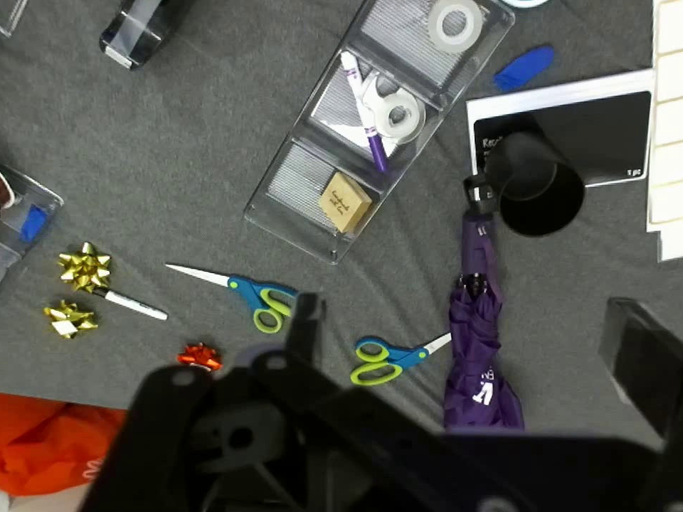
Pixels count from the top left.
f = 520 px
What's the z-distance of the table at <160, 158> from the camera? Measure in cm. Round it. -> Approximately 64 centimeters
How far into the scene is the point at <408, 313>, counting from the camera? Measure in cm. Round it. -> Approximately 74 centimeters
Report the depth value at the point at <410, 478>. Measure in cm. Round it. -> Approximately 8 centimeters
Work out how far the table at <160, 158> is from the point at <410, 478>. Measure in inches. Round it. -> Approximately 25 inches
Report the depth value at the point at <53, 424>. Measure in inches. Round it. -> Approximately 72 inches
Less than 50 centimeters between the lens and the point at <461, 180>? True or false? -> False
